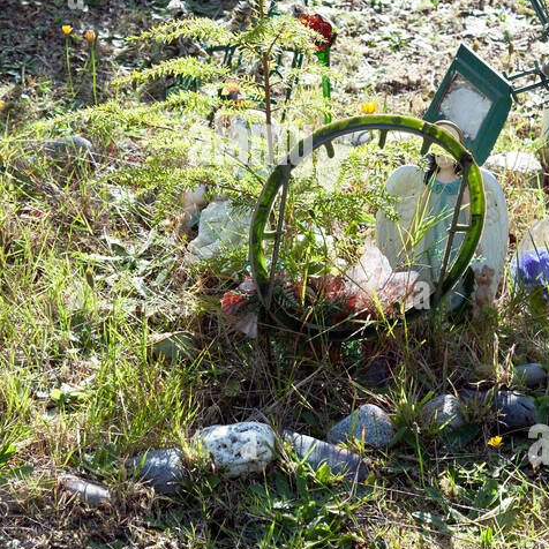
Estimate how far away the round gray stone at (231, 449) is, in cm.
298.0
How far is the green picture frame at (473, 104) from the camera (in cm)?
349.4
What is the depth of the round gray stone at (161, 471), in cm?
295.5
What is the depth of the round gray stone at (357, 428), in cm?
310.9
